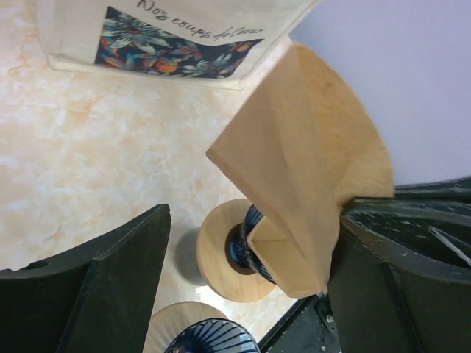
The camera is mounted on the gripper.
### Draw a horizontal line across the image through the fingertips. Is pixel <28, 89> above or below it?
above

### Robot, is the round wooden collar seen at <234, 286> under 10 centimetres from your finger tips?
no

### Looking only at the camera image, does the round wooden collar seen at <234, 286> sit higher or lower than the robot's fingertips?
lower

